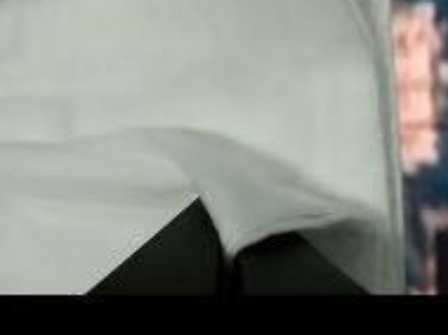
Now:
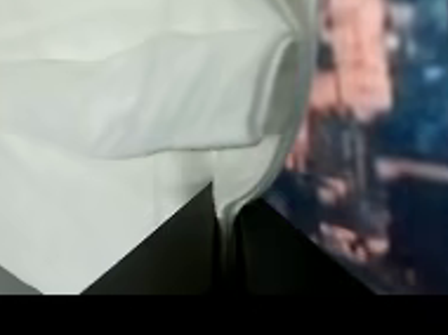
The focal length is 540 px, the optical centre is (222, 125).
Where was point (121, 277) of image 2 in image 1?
on the gripper
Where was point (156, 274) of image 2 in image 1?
on the gripper
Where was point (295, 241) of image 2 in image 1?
on the gripper
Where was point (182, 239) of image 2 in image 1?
on the gripper
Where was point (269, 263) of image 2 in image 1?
on the gripper
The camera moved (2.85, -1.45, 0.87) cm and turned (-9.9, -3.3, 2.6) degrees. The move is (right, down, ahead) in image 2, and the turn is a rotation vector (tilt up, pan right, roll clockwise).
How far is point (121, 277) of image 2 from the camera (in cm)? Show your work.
Match in image 1: it moves with the camera, so can't triangulate
Depth by eye: about 12.7 cm
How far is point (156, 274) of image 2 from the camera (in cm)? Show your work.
Match in image 1: it moves with the camera, so can't triangulate
Depth by eye: about 12.8 cm
